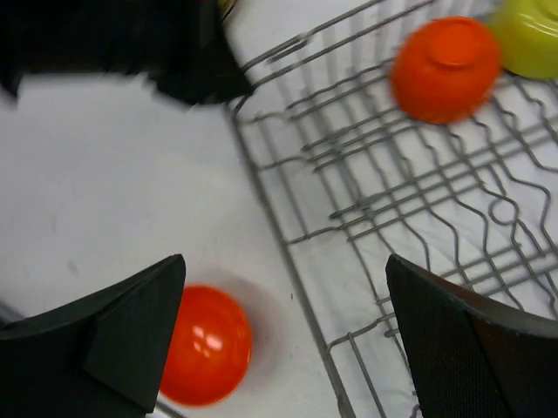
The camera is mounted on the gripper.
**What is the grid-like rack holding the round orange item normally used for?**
Draining and drying dishes

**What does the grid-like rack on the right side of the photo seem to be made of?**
Metal wire

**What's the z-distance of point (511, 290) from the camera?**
Roughly 32.3 centimeters.

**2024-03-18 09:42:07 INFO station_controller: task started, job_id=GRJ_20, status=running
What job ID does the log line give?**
GRJ_20

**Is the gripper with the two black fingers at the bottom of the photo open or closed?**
The gripper is open.

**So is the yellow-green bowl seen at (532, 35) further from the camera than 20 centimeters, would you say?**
Yes.

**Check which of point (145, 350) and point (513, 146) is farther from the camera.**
Point (513, 146).

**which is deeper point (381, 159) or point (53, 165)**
Point (53, 165).

